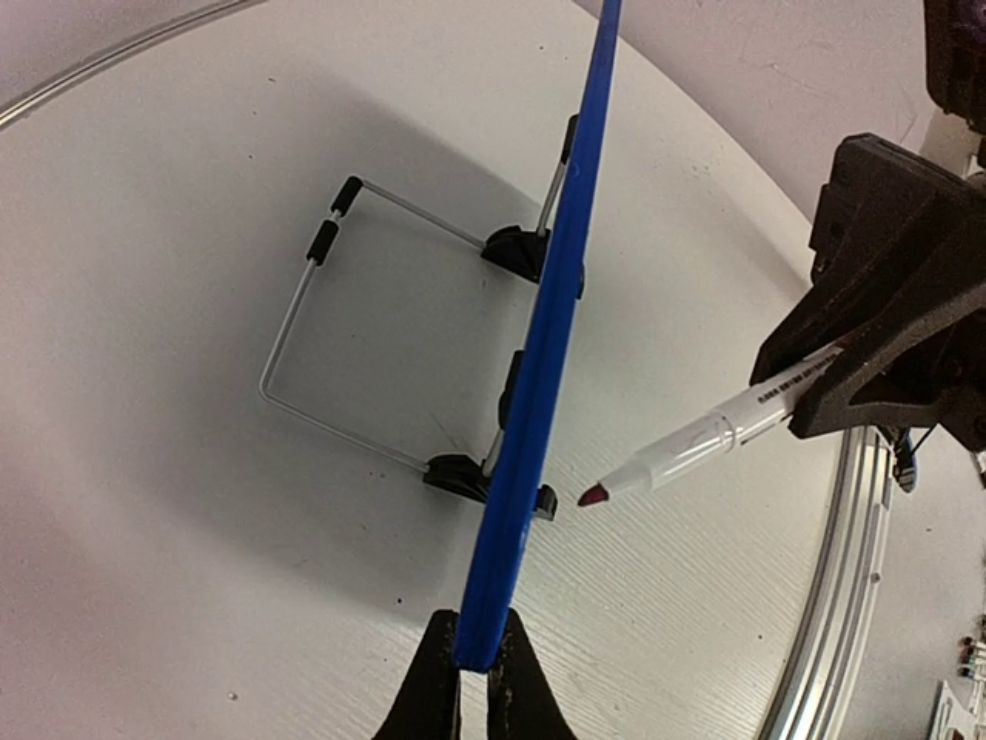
the marker at pixel (x=764, y=404) lateral position vs fingertips: Right 61 millimetres
the marker at pixel (x=764, y=404) offset from the jaw tips along pointing direction: 25 millimetres
